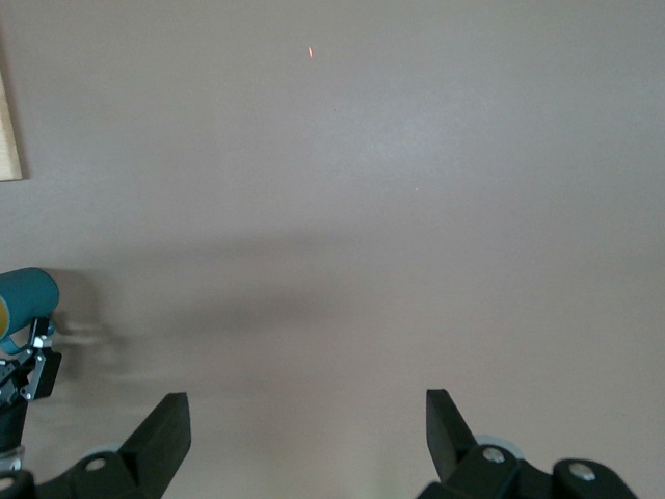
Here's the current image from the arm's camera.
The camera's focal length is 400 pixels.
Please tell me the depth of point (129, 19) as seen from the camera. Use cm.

52.5 centimeters

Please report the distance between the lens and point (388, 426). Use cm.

62.3 centimeters

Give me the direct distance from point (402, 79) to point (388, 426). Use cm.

51.0 centimeters

